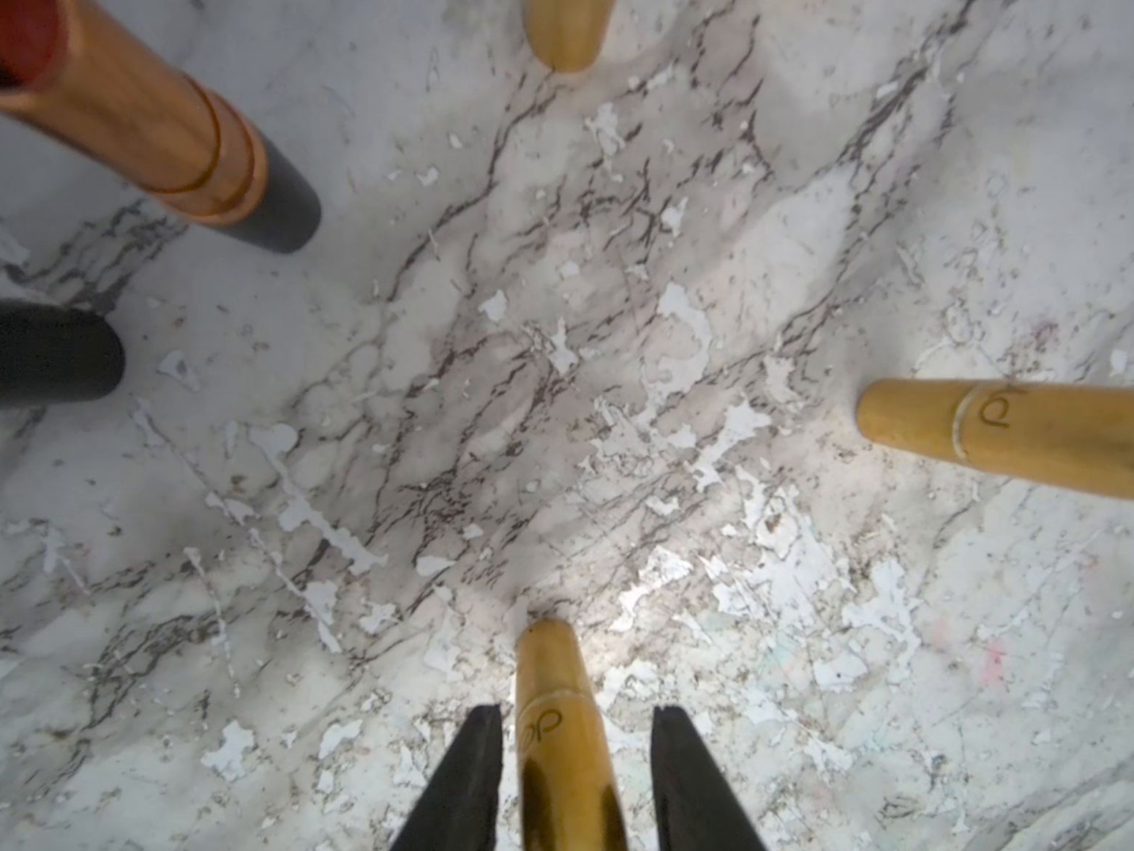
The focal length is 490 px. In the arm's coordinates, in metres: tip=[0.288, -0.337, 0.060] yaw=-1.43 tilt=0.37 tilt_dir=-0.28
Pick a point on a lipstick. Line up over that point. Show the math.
Lipstick: pixel (566, 761)
Going straight down, the gripper lands at: (572, 726)
Gap right in the picture ≈ -0.002 m
Gap up in the picture ≈ -0.004 m
Picture right, in the arm's axes = (cos(yaw), sin(yaw)) = (cos(-1.43), sin(-1.43)) = (0.140, -0.990)
Picture up, in the arm's axes = (-sin(yaw), cos(yaw)) = (0.990, 0.140)
Move = gap right × picture right + gap up × picture up = -0.002 × (0.140, -0.990) + (-0.004) × (0.990, 0.140) = (-0.004, 0.001) m
Target = tip + move = (0.288, -0.337) + (-0.004, 0.001) = (0.284, -0.336) m
Distance to move = √((-0.004)² + 0.001²) = 0.004 m
Lined up before moving (within 0.02 m)? 0.004 < 0.02, so yes
